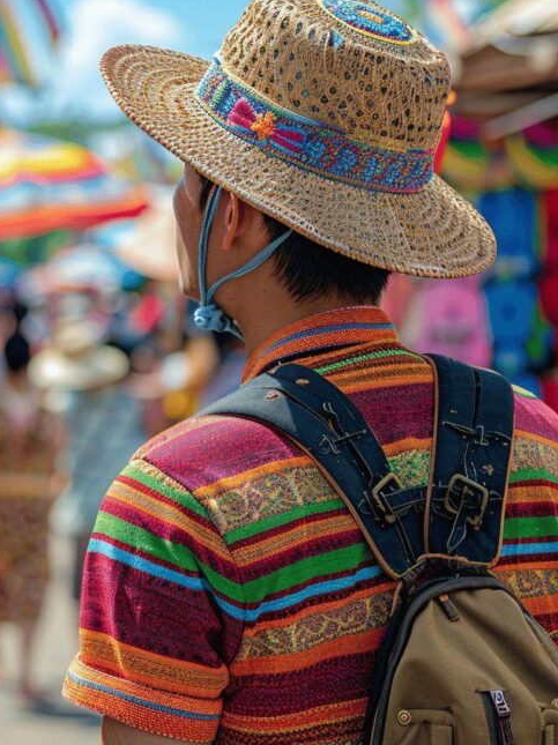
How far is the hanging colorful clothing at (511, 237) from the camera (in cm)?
459.8
